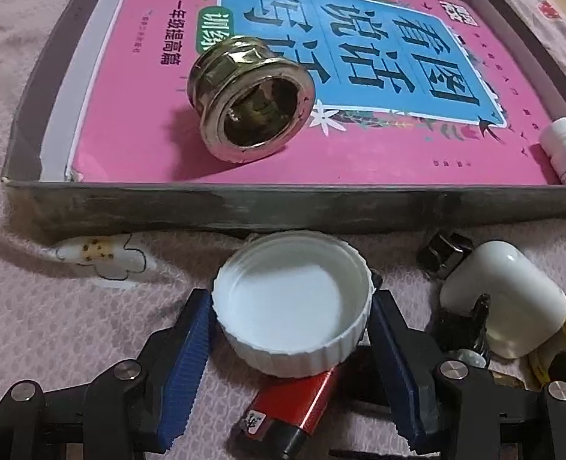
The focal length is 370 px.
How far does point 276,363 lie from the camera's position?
0.106m

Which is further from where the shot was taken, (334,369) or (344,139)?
(344,139)

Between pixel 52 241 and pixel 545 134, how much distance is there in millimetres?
252

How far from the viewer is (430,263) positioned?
0.153m

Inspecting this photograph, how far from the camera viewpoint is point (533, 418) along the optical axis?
6.2 centimetres

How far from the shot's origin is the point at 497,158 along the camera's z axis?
0.570 feet

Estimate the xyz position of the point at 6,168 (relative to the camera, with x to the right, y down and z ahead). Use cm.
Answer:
(-8.3, -1.7, 8.8)

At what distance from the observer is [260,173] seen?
0.141 metres

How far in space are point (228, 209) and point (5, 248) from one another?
0.278ft

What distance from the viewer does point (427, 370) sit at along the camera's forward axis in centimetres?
8.0

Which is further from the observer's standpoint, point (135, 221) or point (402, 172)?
point (402, 172)

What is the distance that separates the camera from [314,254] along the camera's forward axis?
0.128 metres

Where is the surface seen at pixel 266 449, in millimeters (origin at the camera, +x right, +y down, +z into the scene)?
(-5, 67, 98)

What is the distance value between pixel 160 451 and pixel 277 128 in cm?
11.4

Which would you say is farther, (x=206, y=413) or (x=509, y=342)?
(x=509, y=342)

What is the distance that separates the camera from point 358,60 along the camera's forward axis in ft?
0.599

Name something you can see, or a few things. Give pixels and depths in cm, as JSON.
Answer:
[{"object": "grey box", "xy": [301, 204], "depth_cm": 11.4}, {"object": "brass fitting", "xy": [252, 105], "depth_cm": 12.9}, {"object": "red lighter", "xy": [289, 414], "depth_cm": 10.4}, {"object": "white jar lid", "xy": [292, 310], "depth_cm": 11.8}, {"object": "pink book", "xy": [401, 150], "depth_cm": 16.0}]

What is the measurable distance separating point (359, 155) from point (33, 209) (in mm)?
128
